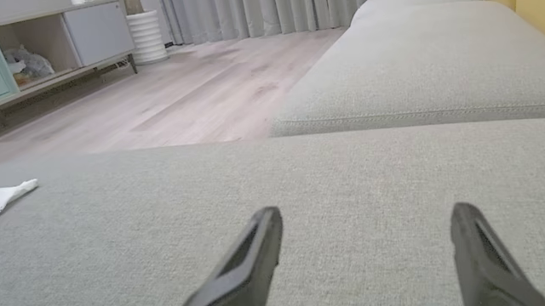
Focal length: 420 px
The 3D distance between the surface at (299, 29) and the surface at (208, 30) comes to 83 centimetres.
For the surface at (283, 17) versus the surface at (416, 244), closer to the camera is the surface at (416, 244).
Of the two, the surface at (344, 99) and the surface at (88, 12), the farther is the surface at (88, 12).
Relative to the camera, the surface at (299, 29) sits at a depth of 379 centimetres.
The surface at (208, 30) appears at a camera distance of 404 centimetres.
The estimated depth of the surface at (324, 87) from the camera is 73 centimetres.
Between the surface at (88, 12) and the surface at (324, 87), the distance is 252 centimetres.
